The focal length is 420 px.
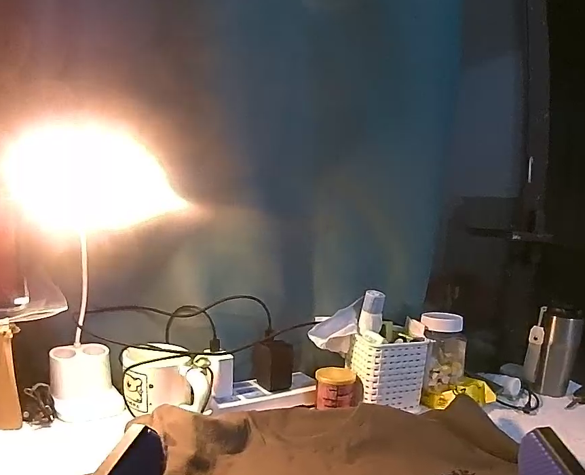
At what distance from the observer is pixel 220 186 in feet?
1.802

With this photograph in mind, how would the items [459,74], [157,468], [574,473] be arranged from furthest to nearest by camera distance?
[459,74] > [157,468] > [574,473]

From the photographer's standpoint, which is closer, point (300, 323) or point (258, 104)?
point (258, 104)

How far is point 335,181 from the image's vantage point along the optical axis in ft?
1.889

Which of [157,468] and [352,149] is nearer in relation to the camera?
[157,468]

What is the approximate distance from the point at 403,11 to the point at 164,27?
32.8 cm

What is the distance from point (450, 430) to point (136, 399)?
409 mm

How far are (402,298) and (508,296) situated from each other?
31.5 centimetres

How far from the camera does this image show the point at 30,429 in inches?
15.77

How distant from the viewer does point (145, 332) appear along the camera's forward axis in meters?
0.577

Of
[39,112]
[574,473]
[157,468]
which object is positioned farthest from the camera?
[39,112]

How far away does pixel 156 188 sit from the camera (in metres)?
0.531

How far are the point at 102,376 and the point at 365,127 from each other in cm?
50.2

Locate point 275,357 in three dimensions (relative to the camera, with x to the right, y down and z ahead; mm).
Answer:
(-26, 167, 564)

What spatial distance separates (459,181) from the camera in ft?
2.479

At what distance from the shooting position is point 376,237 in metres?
0.601

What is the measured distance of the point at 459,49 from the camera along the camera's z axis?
1.762ft

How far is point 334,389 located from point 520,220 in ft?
1.765

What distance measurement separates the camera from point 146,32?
501 mm

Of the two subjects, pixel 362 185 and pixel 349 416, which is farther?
pixel 362 185

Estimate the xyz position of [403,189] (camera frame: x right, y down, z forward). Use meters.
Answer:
(0.158, -0.072, 0.586)

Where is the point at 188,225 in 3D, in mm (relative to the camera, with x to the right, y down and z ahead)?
(-141, -19, 553)

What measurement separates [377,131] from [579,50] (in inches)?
28.92
